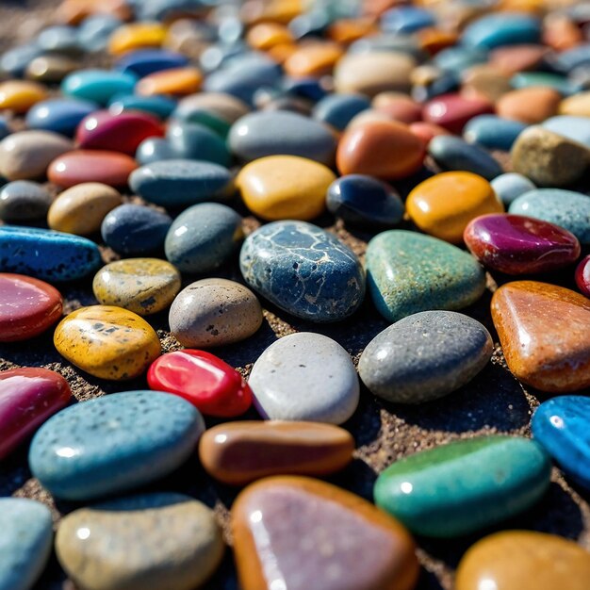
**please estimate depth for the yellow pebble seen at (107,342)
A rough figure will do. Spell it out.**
Two hundred twenty-four millimetres

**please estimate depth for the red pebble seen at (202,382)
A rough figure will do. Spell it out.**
Two hundred fifteen millimetres

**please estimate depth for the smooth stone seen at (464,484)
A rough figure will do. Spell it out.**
One hundred ninety-two millimetres

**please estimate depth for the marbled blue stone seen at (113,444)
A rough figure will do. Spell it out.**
One hundred ninety-eight millimetres

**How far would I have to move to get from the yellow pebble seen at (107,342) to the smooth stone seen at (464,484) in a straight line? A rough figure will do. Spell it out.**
Eighty-eight millimetres

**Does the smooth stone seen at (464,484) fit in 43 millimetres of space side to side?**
Yes

